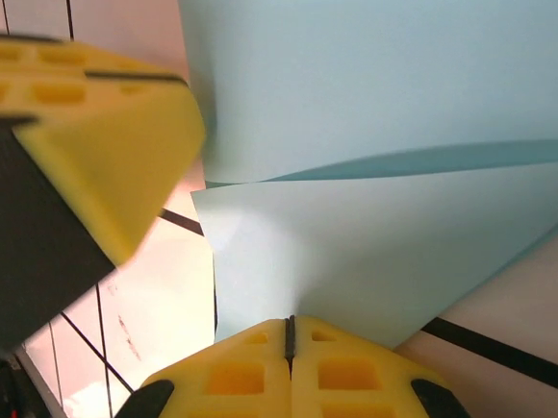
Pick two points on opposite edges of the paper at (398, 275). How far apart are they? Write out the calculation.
Physical size ≈ 3.3 cm
Edges: (392, 178), (403, 339)
Apparent size = √((403 - 392)² + (339 - 178)²) = 161 px
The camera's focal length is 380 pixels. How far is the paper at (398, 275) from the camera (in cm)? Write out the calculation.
Depth = focal length · physical size / apparent size = 380 · 3.3 / 161 = 7.8 cm
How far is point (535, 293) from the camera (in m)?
0.06
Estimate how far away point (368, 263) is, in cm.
7.9
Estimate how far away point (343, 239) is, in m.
0.08
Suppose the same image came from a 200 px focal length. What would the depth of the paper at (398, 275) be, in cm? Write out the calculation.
Depth = focal length · physical size / apparent size = 200 · 3.3 / 161 = 4.1 cm
